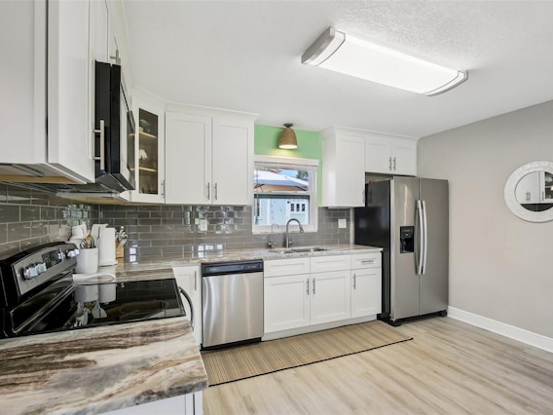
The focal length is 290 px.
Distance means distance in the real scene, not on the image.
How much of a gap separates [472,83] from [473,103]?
21.0 inches

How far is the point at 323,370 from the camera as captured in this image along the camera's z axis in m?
2.42

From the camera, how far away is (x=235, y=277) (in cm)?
281

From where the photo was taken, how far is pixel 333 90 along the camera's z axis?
2.47 meters

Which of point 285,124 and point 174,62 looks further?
point 285,124

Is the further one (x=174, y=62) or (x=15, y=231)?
(x=174, y=62)

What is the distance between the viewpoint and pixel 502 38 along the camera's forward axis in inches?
68.4

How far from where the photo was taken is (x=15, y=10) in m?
0.59

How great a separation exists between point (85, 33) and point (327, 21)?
1238 mm

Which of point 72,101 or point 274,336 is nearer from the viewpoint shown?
point 72,101

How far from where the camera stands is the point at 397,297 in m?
3.36

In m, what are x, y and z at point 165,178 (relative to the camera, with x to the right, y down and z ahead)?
(-1.04, -0.27, 2.80)

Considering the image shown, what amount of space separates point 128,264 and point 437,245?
3433 mm

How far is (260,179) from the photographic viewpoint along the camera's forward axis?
3.59 meters

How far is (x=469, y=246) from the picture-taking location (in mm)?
3445

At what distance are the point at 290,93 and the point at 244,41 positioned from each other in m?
0.81

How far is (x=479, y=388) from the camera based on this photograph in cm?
215

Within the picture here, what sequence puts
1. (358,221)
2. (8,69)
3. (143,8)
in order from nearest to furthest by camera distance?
1. (8,69)
2. (143,8)
3. (358,221)

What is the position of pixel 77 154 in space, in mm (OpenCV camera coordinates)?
(-499, -133, 747)

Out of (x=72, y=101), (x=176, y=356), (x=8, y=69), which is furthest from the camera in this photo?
(x=176, y=356)

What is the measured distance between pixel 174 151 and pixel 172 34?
1.26 meters

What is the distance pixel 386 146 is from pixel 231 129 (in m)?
2.13

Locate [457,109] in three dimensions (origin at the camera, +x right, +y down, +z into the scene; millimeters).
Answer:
(1846, -999, 2937)
